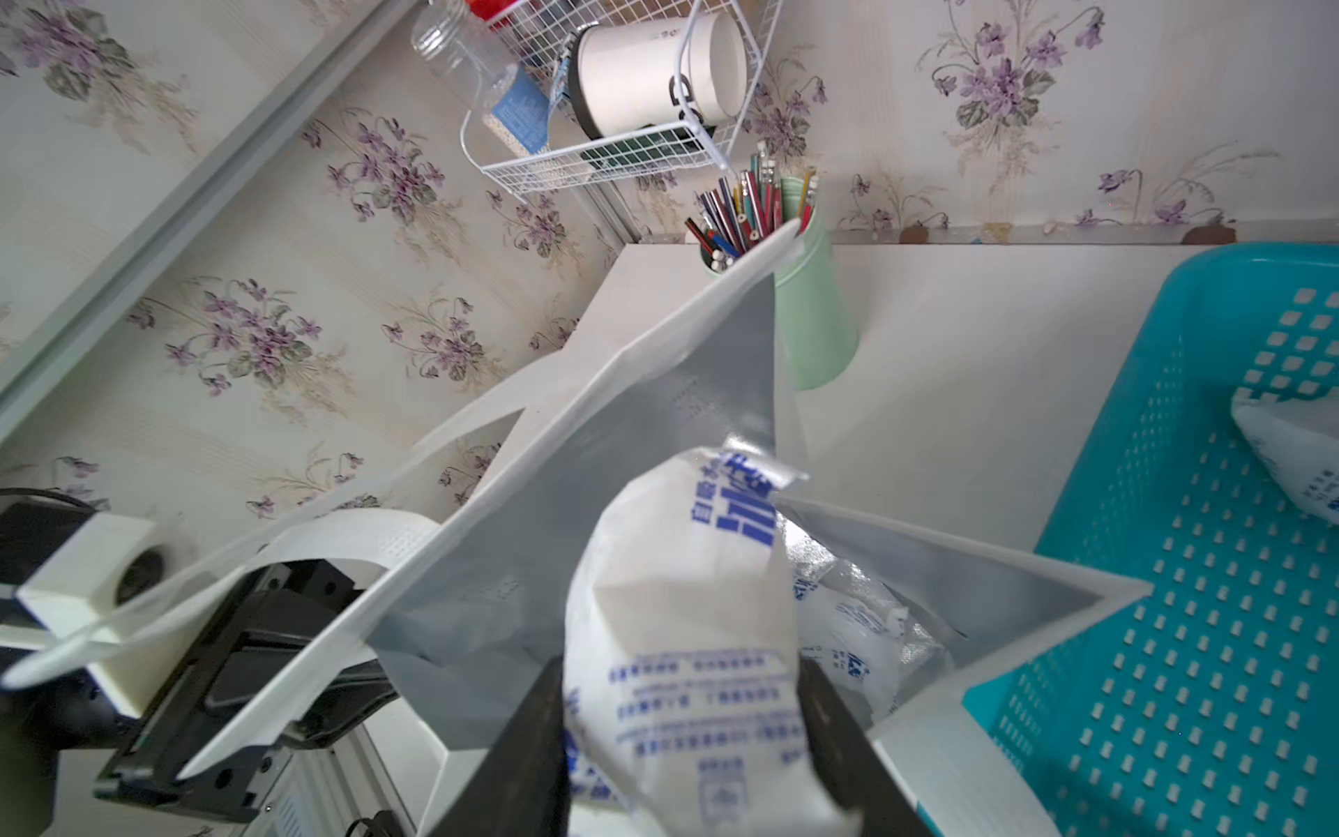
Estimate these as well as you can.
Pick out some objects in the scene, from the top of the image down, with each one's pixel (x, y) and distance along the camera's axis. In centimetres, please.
1. white wire basket: [537, 31]; 42.2 cm
2. clear glass jar: [458, 47]; 38.9 cm
3. white mug: [622, 79]; 35.0 cm
4. green cup: [817, 331]; 41.4 cm

